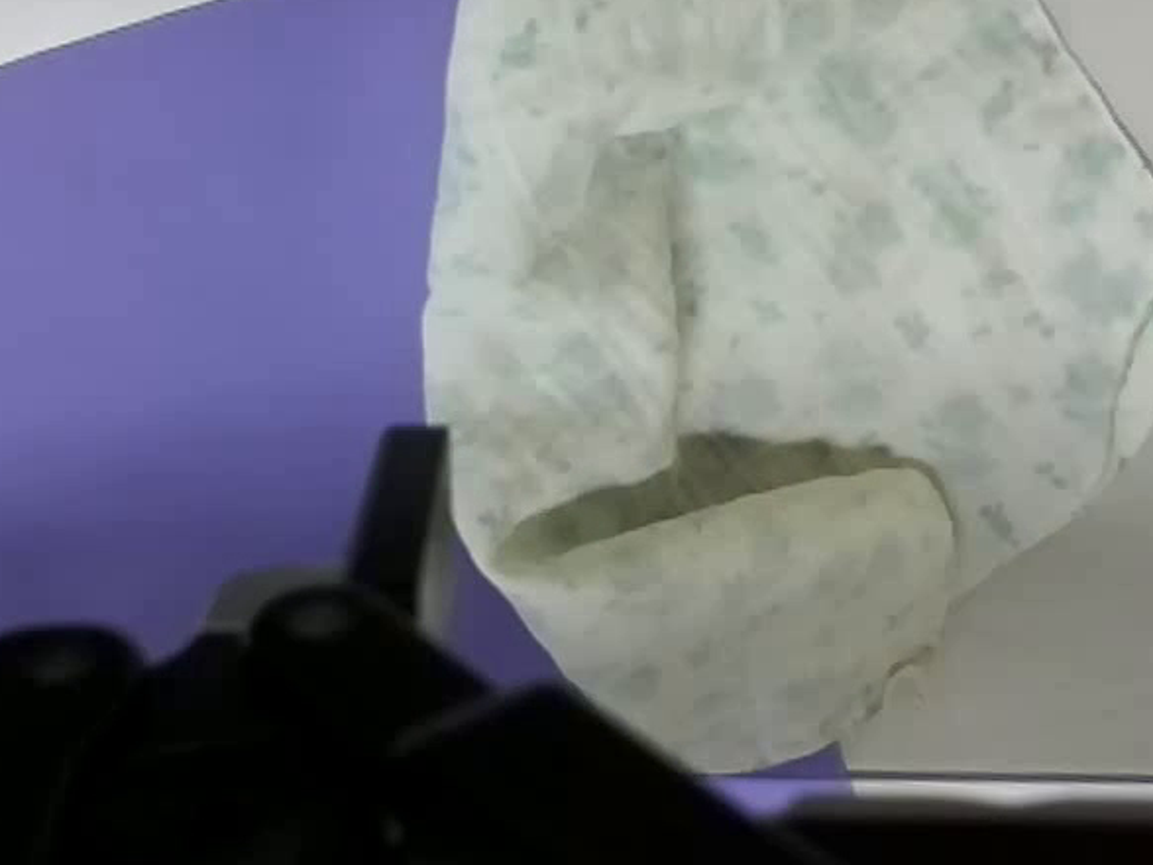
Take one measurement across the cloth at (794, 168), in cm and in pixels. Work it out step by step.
Actual size ≈ 17.4 cm
Edges: (431, 269), (1092, 86)
Apparent size = √((1092 - 431)² + (269 - 86)²) = 686 px
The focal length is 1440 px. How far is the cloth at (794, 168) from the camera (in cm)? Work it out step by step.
Distance = focal length × actual size / apparent size = 1440 × 17.4 / 686 = 36.5 cm
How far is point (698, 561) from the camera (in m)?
0.365
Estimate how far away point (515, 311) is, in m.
0.335
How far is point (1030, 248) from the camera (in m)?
0.378
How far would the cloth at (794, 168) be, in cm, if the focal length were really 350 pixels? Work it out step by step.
Distance = focal length × actual size / apparent size = 350 × 17.4 / 686 = 8.9 cm
